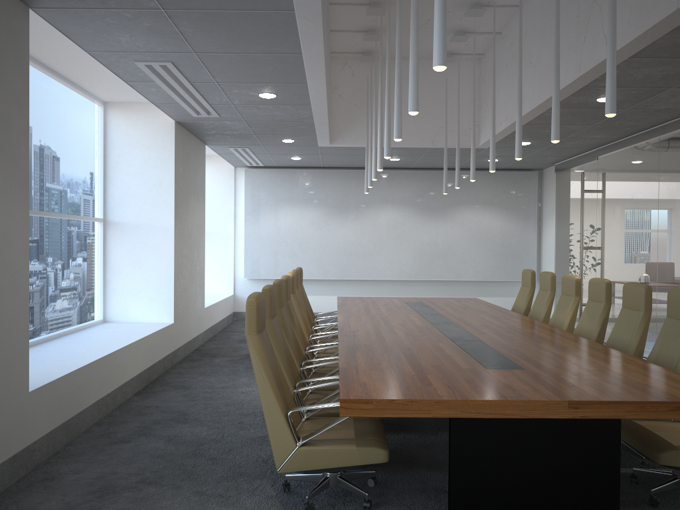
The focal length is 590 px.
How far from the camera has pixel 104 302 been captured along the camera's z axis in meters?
8.46

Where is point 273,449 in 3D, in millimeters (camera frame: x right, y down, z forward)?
(-424, 1247, 3781)

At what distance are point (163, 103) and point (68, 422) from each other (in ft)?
13.4

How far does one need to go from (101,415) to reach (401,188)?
349 inches

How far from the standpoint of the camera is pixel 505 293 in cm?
1351

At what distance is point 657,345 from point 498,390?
8.01 feet

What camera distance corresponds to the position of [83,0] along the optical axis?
14.1ft

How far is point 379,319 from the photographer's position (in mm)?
6785

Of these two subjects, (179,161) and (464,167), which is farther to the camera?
(464,167)

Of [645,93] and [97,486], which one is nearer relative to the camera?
[97,486]

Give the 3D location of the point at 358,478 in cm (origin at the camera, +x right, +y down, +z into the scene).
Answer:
(13, 159, 419)

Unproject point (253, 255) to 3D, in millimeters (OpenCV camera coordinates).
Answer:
(-1951, 7, 13255)

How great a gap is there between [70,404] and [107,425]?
550 mm

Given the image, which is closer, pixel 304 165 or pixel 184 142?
pixel 184 142

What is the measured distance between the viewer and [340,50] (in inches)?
387

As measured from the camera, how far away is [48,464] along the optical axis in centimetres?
462

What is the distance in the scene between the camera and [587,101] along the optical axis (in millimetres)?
7090

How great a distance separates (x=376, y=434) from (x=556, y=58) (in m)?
3.40

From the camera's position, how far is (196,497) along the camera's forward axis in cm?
404

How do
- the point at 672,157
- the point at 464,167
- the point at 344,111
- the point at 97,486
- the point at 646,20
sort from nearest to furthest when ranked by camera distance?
1. the point at 97,486
2. the point at 646,20
3. the point at 672,157
4. the point at 344,111
5. the point at 464,167

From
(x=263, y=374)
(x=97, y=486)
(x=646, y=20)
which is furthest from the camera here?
(x=646, y=20)

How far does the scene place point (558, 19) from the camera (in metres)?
4.94

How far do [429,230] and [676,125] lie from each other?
596 cm
